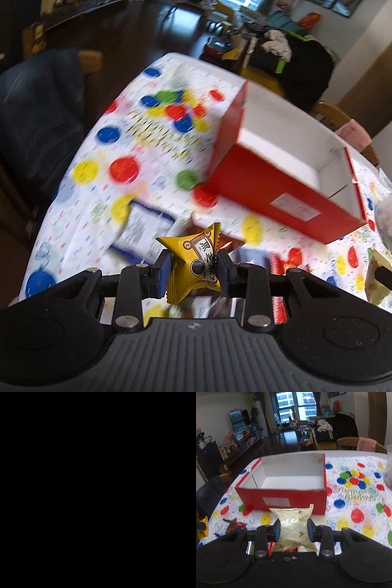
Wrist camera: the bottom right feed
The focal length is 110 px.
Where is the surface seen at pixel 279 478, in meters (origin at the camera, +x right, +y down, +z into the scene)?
(-0.067, -0.053, 0.513)

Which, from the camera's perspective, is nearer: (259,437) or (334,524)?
(334,524)

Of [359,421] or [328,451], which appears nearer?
[328,451]

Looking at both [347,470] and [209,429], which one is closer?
[347,470]

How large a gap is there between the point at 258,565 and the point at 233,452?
310.9cm

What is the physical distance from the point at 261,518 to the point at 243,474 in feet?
1.250

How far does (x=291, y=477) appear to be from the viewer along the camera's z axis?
0.500 meters

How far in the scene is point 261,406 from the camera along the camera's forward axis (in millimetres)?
3656

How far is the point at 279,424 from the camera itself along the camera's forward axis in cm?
325.5

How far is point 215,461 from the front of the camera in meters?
1.927

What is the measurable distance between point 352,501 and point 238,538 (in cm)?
36.3

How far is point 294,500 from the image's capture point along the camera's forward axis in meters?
0.300

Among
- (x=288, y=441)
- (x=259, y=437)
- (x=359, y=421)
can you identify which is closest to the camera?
(x=359, y=421)

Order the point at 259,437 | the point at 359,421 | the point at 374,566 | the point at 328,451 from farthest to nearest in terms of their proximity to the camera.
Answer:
1. the point at 259,437
2. the point at 359,421
3. the point at 328,451
4. the point at 374,566

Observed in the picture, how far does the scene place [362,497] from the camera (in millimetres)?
347

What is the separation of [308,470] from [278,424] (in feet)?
11.637

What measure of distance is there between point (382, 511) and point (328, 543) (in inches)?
13.65

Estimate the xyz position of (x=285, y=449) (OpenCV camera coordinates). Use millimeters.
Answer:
(-215, -1069, 2799)

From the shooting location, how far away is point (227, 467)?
2.150 m

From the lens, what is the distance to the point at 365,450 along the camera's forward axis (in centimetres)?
74.3

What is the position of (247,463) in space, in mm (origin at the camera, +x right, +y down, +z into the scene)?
(-1119, -655, 2529)

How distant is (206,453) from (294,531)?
7.997ft

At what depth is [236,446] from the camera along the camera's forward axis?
2707 millimetres
